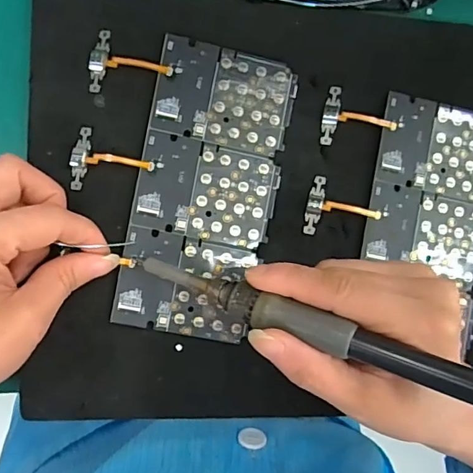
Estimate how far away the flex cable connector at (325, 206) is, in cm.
28.3
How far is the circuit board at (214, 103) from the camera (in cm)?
27.1
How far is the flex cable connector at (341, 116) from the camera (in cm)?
28.4
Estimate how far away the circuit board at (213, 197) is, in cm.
27.2
